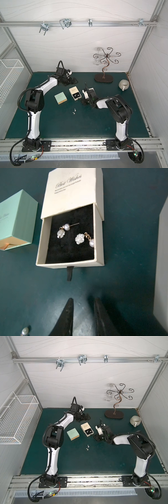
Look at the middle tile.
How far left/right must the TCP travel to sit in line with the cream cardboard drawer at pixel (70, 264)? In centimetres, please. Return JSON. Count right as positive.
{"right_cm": -1.2}

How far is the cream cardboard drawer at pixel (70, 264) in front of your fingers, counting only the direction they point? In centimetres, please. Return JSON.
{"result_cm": 2.3}

